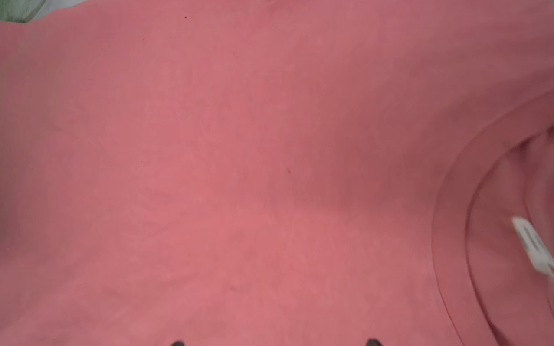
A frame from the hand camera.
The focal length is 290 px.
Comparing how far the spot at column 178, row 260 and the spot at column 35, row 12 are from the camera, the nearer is the spot at column 178, row 260.
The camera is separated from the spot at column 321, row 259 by 8 in.
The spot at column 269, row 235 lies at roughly 9 in from the camera.
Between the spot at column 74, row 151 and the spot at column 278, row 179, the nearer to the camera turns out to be the spot at column 278, row 179.
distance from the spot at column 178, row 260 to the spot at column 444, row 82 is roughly 9 in
